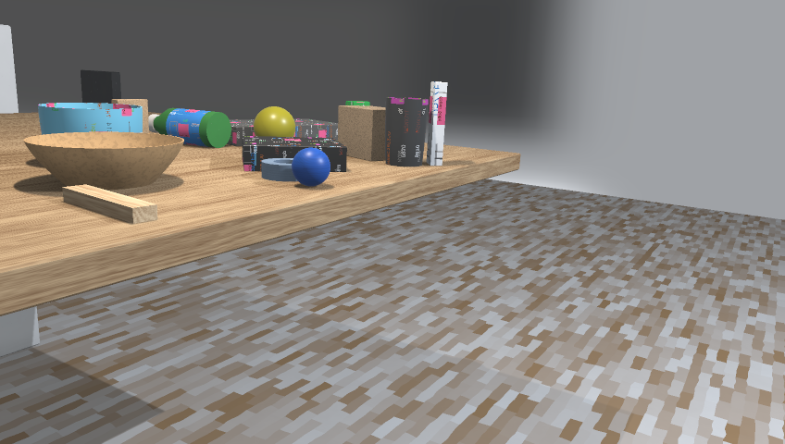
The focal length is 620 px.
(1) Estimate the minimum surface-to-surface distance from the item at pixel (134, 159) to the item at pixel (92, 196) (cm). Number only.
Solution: 2.2
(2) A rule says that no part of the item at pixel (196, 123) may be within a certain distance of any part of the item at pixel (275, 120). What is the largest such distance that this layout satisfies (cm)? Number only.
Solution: 3.5
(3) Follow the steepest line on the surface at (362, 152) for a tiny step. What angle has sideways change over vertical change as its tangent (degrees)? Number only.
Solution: 0
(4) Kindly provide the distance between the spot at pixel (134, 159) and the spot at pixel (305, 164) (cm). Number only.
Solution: 17.0
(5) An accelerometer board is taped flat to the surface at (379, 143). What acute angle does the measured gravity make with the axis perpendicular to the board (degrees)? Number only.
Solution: 90
